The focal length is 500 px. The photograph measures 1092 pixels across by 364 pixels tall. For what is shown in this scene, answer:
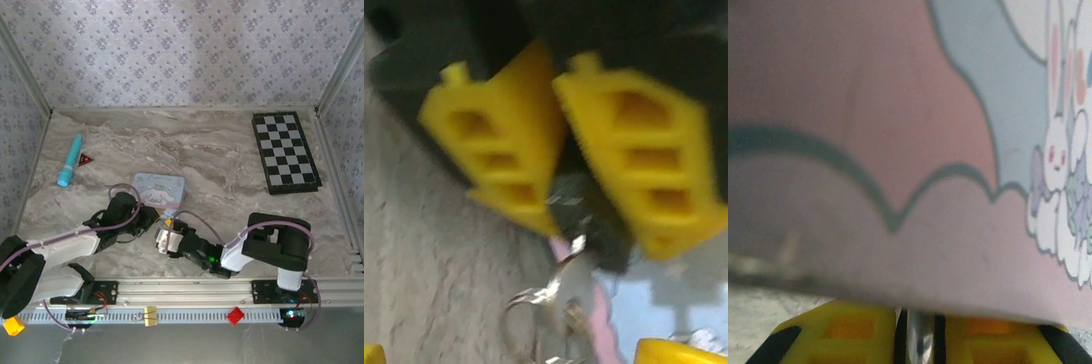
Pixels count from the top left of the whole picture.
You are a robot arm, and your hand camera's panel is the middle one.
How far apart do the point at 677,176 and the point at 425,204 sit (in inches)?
3.64

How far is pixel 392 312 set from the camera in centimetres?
12.8

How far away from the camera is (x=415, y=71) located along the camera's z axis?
79 mm

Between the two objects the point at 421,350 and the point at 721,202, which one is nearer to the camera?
the point at 721,202

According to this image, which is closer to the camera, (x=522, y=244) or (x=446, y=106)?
(x=446, y=106)

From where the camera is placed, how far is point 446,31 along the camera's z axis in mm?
72

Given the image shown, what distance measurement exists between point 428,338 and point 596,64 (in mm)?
94

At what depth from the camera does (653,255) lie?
0.363ft

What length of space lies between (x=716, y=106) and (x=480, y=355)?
0.099 metres

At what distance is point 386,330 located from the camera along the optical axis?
124 mm

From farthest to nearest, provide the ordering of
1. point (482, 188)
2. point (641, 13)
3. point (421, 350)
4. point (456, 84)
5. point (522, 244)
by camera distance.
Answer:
1. point (522, 244)
2. point (421, 350)
3. point (482, 188)
4. point (456, 84)
5. point (641, 13)

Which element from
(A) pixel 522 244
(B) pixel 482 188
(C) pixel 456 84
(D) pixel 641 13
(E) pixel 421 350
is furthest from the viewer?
(A) pixel 522 244

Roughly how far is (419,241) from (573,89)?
0.090m

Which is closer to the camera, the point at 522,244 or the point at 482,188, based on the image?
the point at 482,188

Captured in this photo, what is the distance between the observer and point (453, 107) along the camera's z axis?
8.3cm

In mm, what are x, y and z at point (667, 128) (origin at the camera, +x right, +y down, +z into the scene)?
(18, -8, 74)

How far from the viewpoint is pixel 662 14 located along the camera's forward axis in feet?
0.186

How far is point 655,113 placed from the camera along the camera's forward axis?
0.074m

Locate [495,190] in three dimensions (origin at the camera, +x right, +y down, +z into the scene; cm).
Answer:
(-1.1, 0.2, 10.4)

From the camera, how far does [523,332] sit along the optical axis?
149 mm

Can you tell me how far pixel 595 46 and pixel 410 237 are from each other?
0.325ft

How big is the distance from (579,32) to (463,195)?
0.110 meters

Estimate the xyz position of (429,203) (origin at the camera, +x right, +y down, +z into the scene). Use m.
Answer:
(-0.037, 0.007, 0.155)
